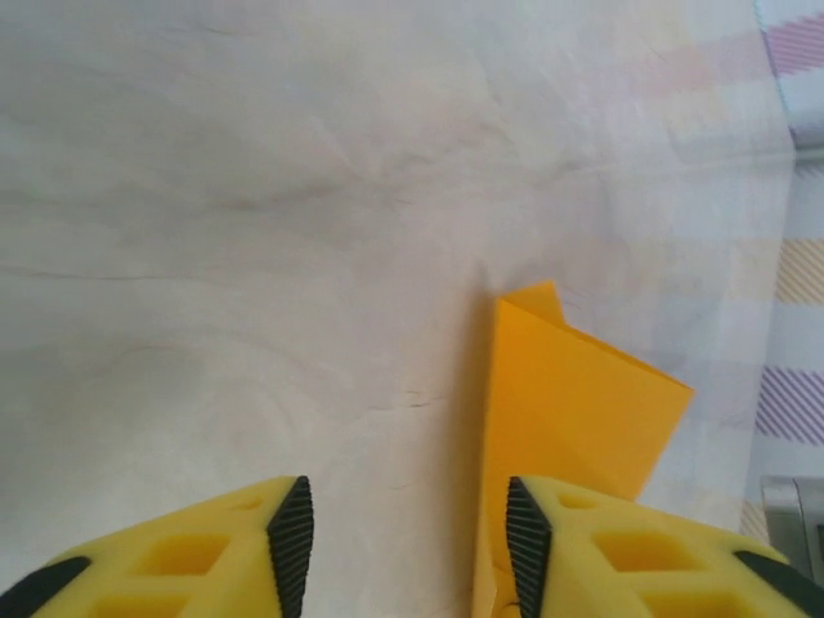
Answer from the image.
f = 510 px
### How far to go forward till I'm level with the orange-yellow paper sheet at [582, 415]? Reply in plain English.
Measured along the approach axis, the fingertips are short of the orange-yellow paper sheet at [582, 415] by 6.6 cm.

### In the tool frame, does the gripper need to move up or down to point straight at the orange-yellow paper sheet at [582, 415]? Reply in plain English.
For pointing at the orange-yellow paper sheet at [582, 415], the required vertical shift in the gripper's frame is down.

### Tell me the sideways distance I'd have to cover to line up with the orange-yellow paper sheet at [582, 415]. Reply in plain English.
The lateral offset of the orange-yellow paper sheet at [582, 415] from the gripper fingertips is 5.8 cm right.

